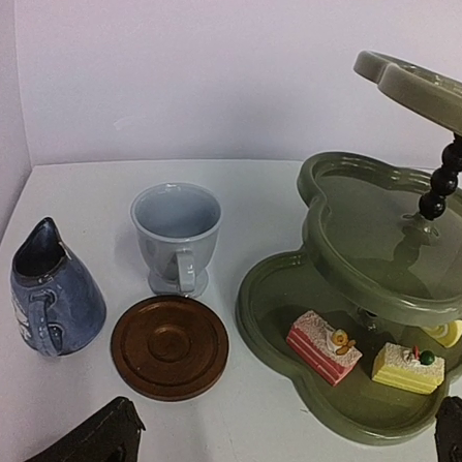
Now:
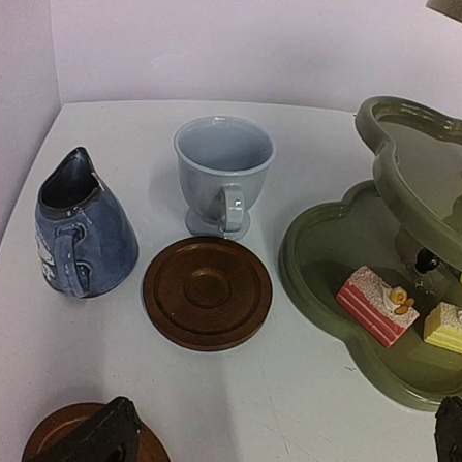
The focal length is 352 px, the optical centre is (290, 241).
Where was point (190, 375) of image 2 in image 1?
[157, 423]
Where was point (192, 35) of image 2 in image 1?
[151, 97]
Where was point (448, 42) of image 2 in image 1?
hidden
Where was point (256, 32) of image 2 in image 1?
[211, 91]
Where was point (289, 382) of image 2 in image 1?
[248, 426]
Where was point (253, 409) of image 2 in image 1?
[216, 452]
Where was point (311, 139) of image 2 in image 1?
[267, 191]
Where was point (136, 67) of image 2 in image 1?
[100, 129]
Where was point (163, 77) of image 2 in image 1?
[126, 137]
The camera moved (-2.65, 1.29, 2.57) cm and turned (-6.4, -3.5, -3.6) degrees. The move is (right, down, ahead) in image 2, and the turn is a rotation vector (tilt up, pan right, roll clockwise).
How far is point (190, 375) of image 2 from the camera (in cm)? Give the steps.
Same point in image 1: (157, 423)
Lens distortion: too large to triangulate
Estimated depth ≈ 24.3 cm
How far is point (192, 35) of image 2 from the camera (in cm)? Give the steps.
Same point in image 1: (151, 97)
Lens distortion: too large to triangulate
Estimated depth ≈ 44.1 cm
